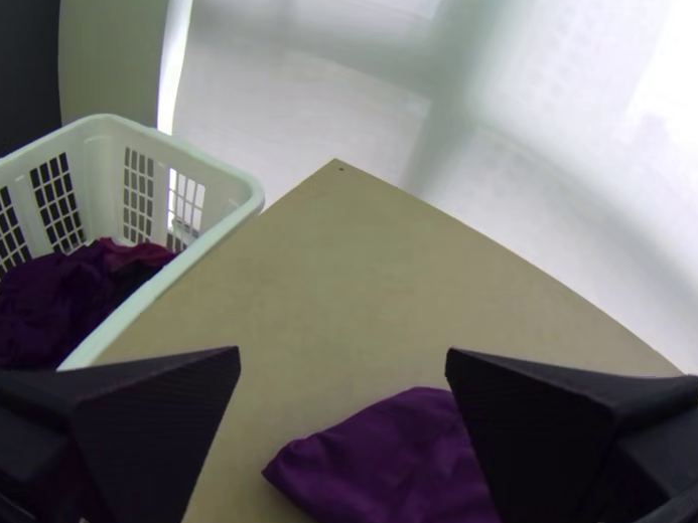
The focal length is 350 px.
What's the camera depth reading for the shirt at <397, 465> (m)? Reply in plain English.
The depth is 0.191 metres.
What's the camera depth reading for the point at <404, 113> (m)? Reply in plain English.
The depth is 0.516 metres.
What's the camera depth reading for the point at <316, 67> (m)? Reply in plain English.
The depth is 0.507 metres.
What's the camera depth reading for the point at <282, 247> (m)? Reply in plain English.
The depth is 0.351 metres.
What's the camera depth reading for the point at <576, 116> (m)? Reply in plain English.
The depth is 0.409 metres.
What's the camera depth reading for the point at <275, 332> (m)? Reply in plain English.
The depth is 0.278 metres.
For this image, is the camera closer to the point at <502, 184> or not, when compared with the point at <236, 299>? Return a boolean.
false
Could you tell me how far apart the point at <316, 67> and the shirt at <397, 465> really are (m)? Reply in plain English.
Straight line: 0.554 metres.
